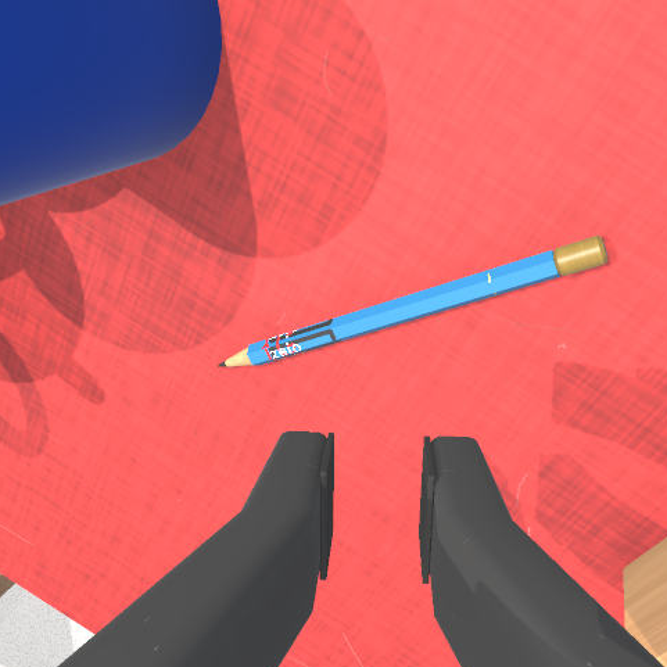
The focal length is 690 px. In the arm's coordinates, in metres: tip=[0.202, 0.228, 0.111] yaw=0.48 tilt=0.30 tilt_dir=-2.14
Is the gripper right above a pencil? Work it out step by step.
Pencil: pixel (427, 301)
Where the gripper would land: (464, 304)
Gap right in the picture ≈ -0.010 m
Gap up in the picture ≈ 0.002 m
Picture right, in the arm's axes = (cos(yaw), sin(yaw)) = (cos(0.48), sin(0.48)) = (0.887, 0.462)
Picture up, in the arm's axes = (-sin(yaw), cos(yaw)) = (-0.462, 0.887)
Move = gap right * picture right + gap up * picture up = -0.010 * (0.887, 0.462) + 0.002 * (-0.462, 0.887) = (-0.010, -0.003) m
Goal = tip + move = (0.202, 0.228) + (-0.010, -0.003) = (0.192, 0.225) m
Length of the move = sqrt((-0.010)^2 + (-0.003)^2) = 0.010 m
Lined up (within 0.02 m)? 0.010 < 0.02, so yes
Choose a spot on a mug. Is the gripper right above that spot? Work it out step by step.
Mug: pixel (29, 92)
Where the gripper would land: (464, 304)
Gap right in the picture ≈ -0.079 m
Gap up in the picture ≈ 0.064 m
Picture right, in the arm's axes = (cos(yaw), sin(yaw)) = (cos(0.48), sin(0.48)) = (0.887, 0.462)
Picture up, in the arm's axes = (-sin(yaw), cos(yaw)) = (-0.462, 0.887)
Move = gap right * picture right + gap up * picture up = -0.079 * (0.887, 0.462) + 0.064 * (-0.462, 0.887) = (-0.100, 0.020) m
Goal = tip + move = (0.202, 0.228) + (-0.100, 0.020) = (0.102, 0.248) m
Length of the move = sqrt((-0.100)^2 + 0.020^2) = 0.102 m
Lined up (within 0.02 m)? 0.102 >= 0.02, so no
